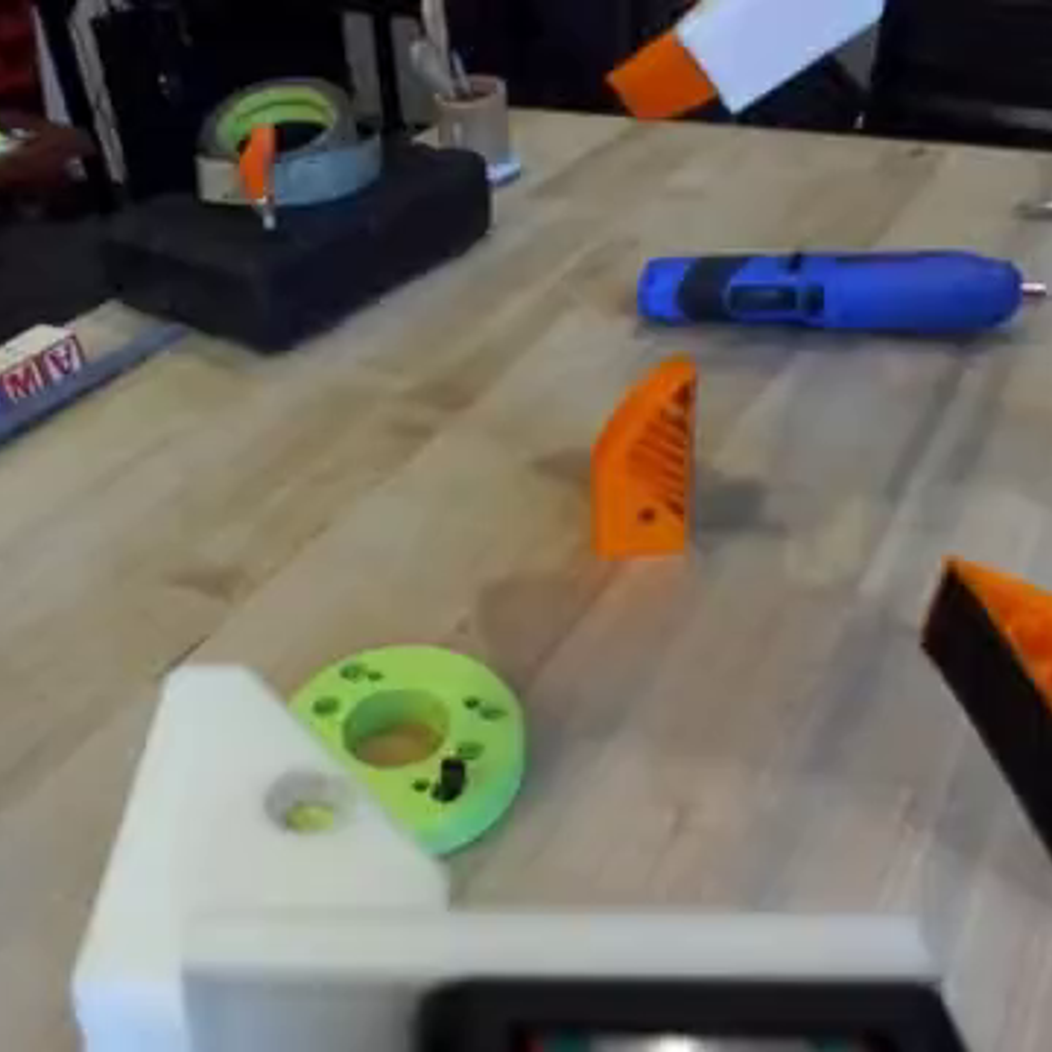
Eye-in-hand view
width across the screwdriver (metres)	0.043
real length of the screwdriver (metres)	0.239
